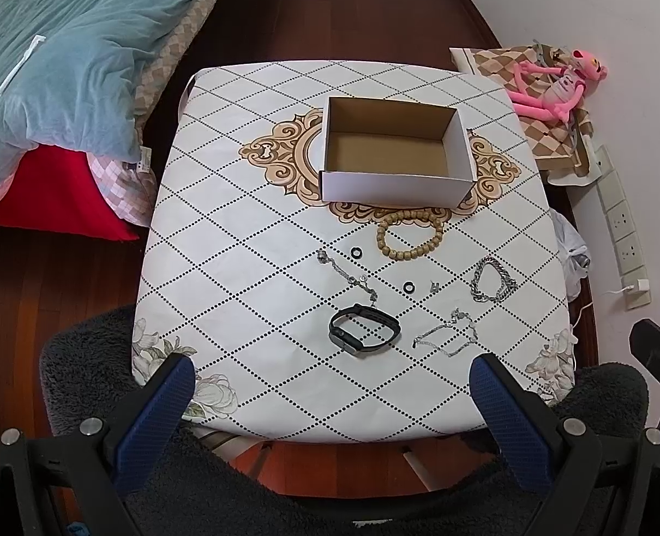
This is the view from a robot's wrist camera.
Q: I'm trying to tell which is farther from the camera, the spot at pixel (357, 476) or the spot at pixel (438, 268).
A: The spot at pixel (357, 476) is more distant.
Q: Tell me which of the spot at pixel (255, 290) and the spot at pixel (609, 313) sits nearer to the lens.
A: Closer: the spot at pixel (255, 290)
Q: For this image, is the camera closer to the spot at pixel (516, 170) or not, when compared with the spot at pixel (191, 10)?
A: yes
Q: For this image, determine the depth of the spot at pixel (432, 155).
A: Roughly 44.0 cm.
